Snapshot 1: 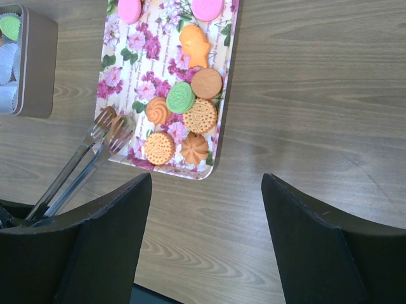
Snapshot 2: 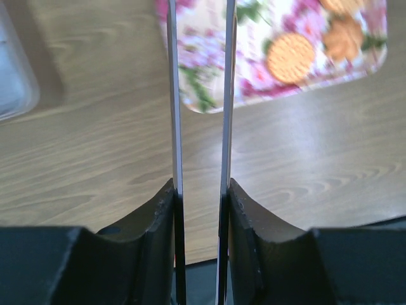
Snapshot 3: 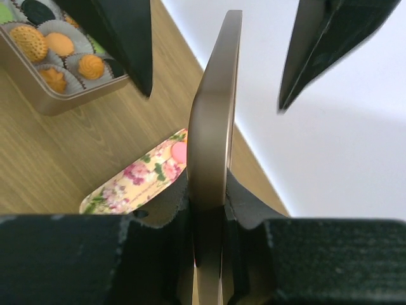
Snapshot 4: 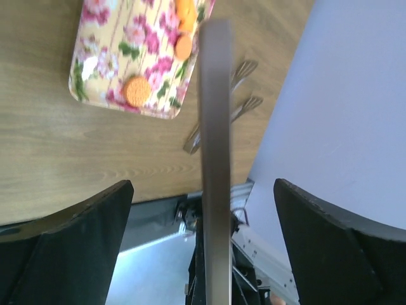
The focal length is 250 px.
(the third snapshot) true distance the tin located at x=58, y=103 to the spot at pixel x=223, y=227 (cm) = 33.2
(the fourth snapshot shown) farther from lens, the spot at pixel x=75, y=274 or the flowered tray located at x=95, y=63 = flowered tray located at x=95, y=63
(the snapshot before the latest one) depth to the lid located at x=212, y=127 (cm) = 8.3
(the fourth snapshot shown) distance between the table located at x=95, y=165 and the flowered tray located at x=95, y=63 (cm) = 16.5
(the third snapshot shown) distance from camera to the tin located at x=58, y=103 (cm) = 33.7
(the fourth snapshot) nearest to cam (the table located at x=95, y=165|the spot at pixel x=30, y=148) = spot at pixel x=30, y=148
